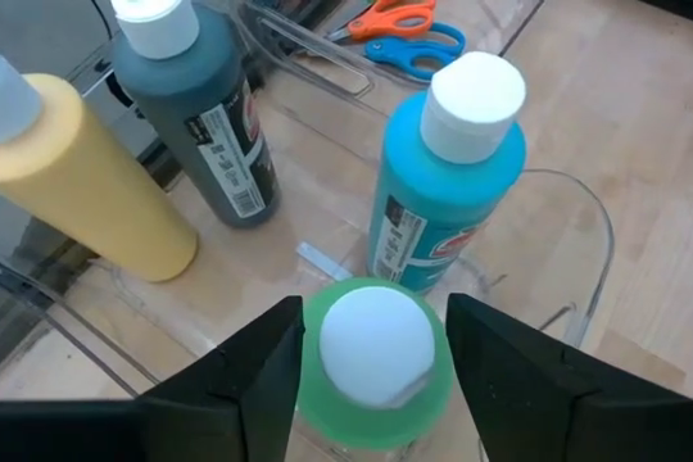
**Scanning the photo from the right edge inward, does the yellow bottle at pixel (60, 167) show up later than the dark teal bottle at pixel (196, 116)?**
Yes

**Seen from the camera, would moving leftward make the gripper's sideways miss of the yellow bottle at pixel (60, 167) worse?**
No

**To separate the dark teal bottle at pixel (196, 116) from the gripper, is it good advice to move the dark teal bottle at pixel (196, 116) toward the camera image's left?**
Yes

